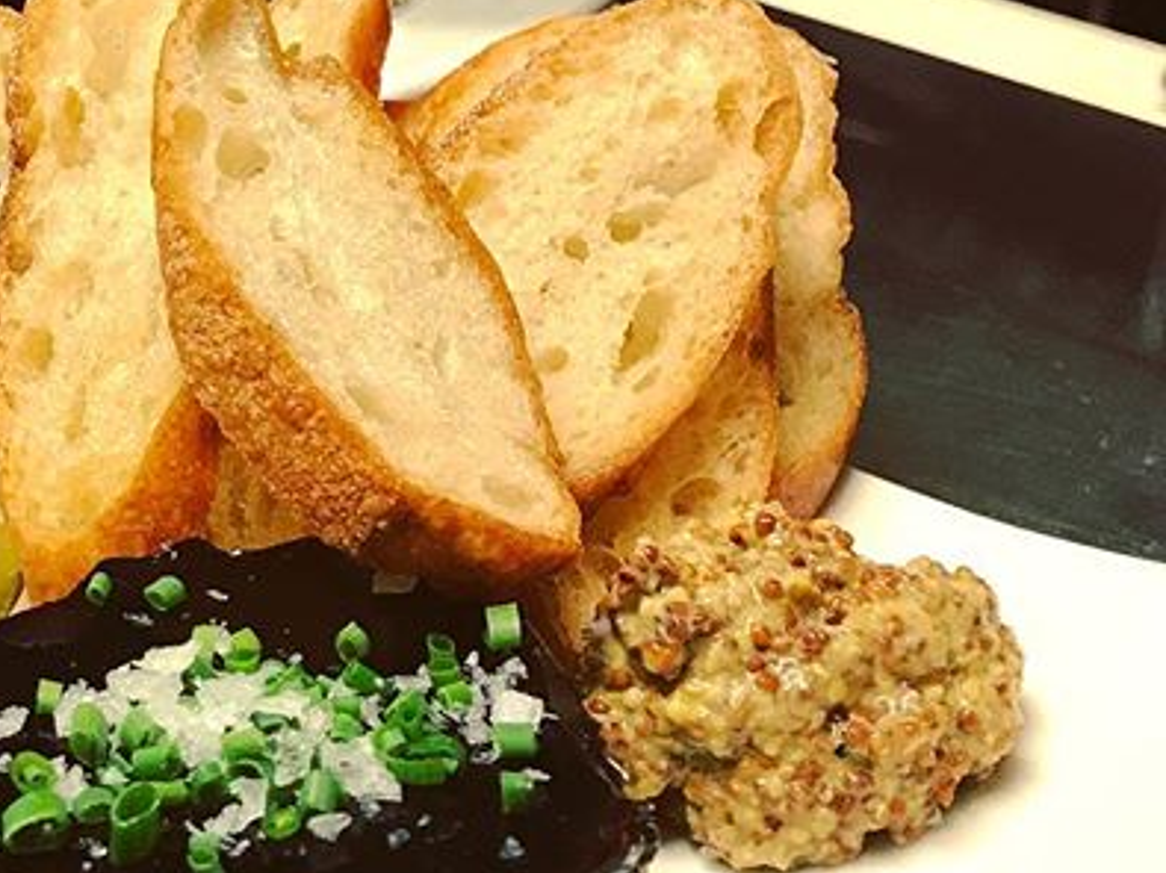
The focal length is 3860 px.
Query: How far from the whole grain mustard mound at <798, 688> is pixel <1096, 591>?
A) 0.052 m
B) 0.026 m
Result: A
Query: How distant is the baguette crostini slice at <92, 252> from pixel <777, 862>?
A) 0.108 m
B) 0.208 m
C) 0.399 m
Result: A
Query: Give me the depth of the whole grain mustard mound.
A) 3.560 m
B) 0.384 m
C) 1.694 m
D) 0.807 m
Result: B
Query: Can you tell how far the baguette crostini slice at <92, 252> is from the camera?
A) 0.438 m
B) 0.199 m
C) 0.961 m
Result: A
